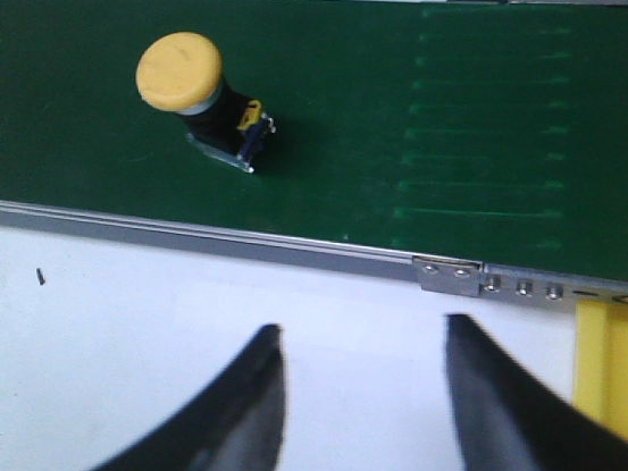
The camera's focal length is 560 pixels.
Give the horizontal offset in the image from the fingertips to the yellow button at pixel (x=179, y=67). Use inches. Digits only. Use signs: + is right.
-3.2

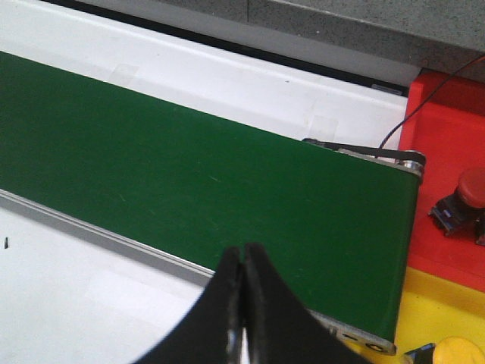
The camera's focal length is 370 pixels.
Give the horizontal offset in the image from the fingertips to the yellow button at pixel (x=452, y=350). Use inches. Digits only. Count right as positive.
5.6

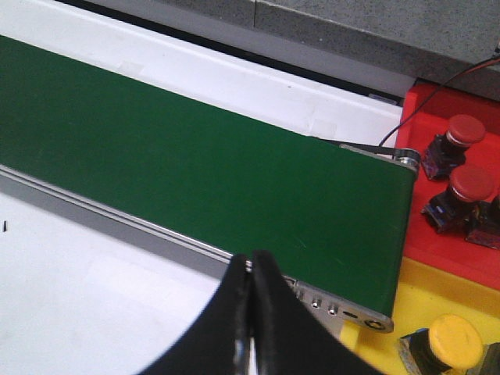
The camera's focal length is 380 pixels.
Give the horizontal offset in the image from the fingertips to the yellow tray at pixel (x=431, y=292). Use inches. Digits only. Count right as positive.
6.8

